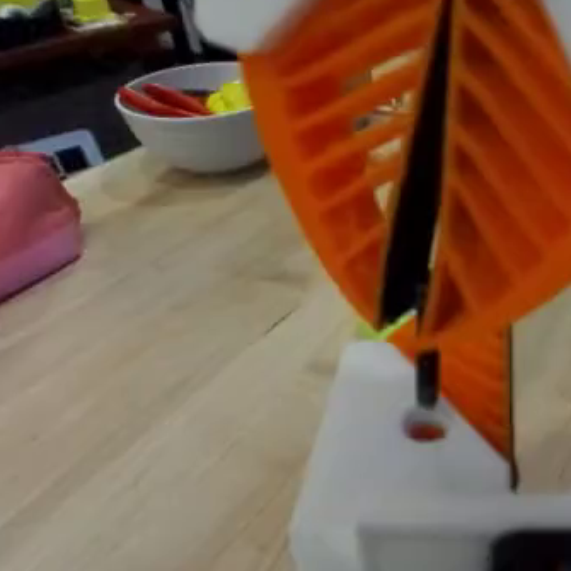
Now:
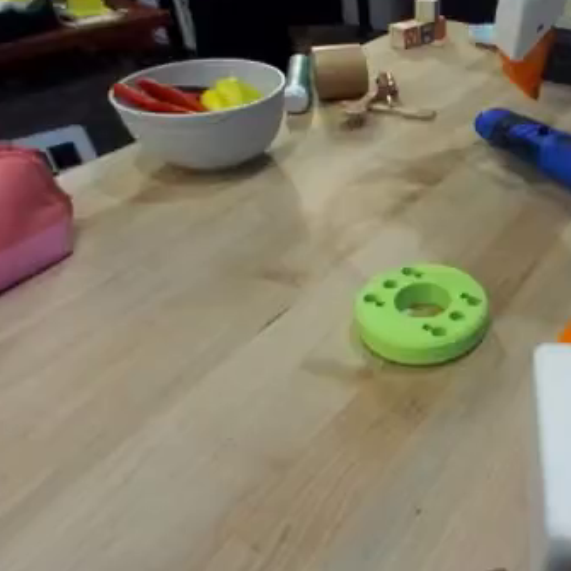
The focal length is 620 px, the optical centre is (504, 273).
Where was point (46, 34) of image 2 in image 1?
[53, 40]
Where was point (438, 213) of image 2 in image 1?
hidden
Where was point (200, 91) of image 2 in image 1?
[204, 94]
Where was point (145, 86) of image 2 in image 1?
[150, 90]
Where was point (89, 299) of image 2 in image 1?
[97, 302]
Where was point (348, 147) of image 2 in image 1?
hidden
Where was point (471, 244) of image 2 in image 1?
hidden
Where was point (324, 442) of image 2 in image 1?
hidden
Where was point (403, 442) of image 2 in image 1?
hidden
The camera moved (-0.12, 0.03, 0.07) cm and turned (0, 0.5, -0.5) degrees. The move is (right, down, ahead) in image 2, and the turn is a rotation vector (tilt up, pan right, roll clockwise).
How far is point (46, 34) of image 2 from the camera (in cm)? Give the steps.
Same point in image 1: (53, 40)
Lens distortion: small
Corrected for the turn = (53, 40) rotated by (0, -0.5, 0.5) degrees = (47, 35)
Disparity in x = 47 - 46 = 1 px, too small to triangulate
Depth by eye ≈ 131.4 cm
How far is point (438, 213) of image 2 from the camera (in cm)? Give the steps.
Same point in image 1: hidden, so can't triangulate
Depth by eye ≈ 54.6 cm
